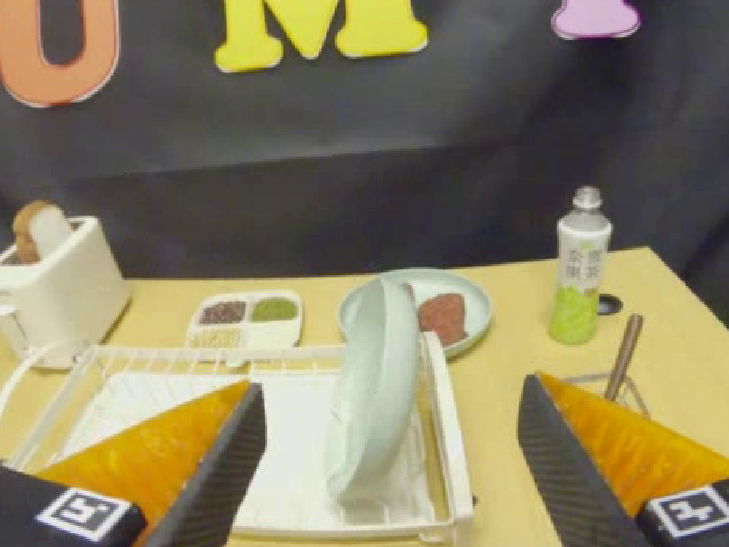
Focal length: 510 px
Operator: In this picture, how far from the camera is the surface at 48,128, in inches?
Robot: About 29.7 in
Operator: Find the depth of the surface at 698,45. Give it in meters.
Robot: About 0.676 m
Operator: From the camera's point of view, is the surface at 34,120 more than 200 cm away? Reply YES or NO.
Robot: NO
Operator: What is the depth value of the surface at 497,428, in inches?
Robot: About 19.0 in
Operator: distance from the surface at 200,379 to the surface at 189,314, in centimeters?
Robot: About 19.7 cm
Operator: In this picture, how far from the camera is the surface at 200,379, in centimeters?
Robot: About 56.1 cm
